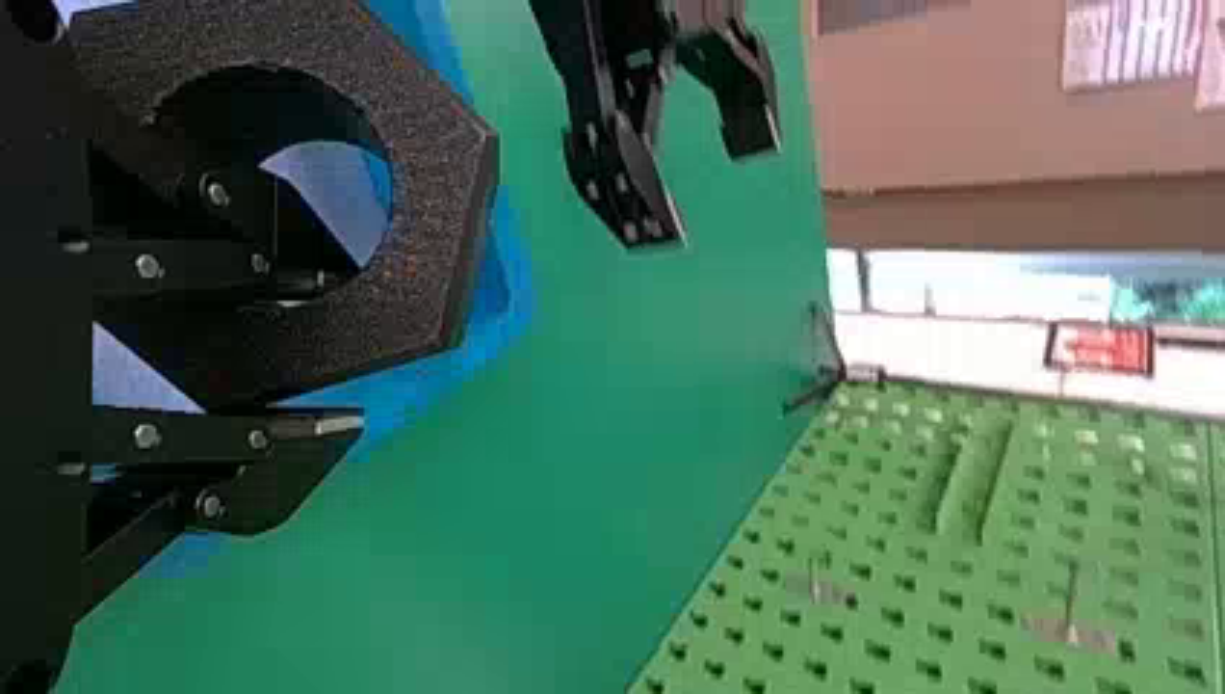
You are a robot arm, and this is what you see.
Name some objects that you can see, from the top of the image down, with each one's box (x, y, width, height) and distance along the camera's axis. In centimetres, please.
1. red sign: [1046, 324, 107, 52], 124.5 cm
2. green pegboard: [633, 385, 592, 309], 78.2 cm

